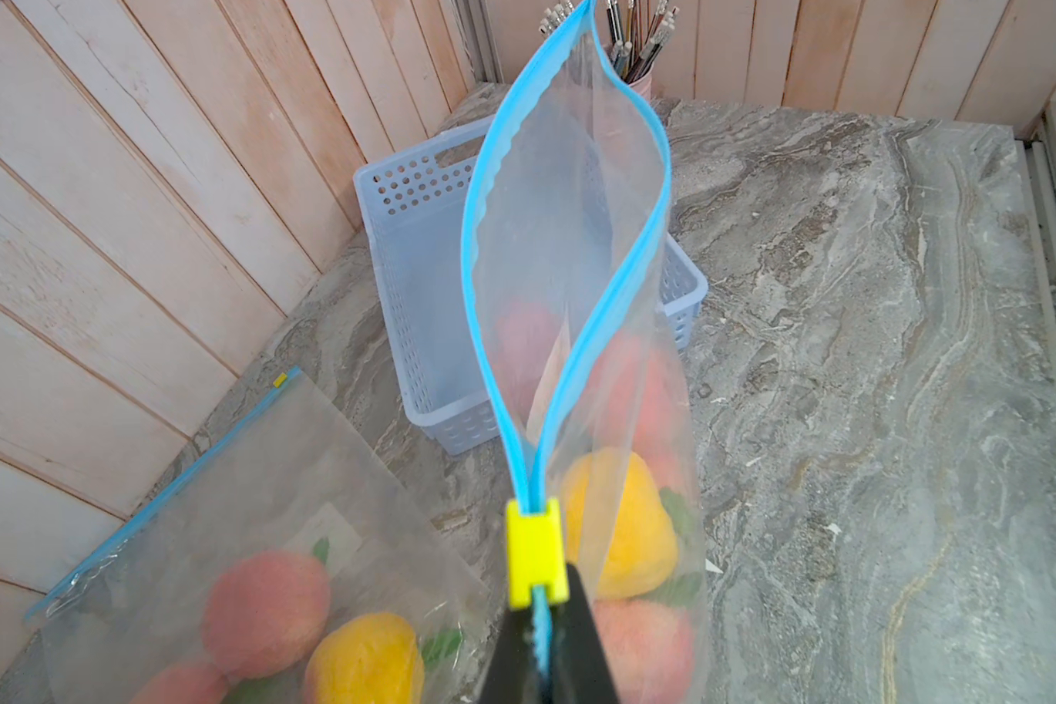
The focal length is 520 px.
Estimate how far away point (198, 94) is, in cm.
45.2
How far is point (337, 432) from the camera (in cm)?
47.8
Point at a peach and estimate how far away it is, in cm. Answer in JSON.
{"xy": [264, 618], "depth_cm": 33.7}
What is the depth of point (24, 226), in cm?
36.0
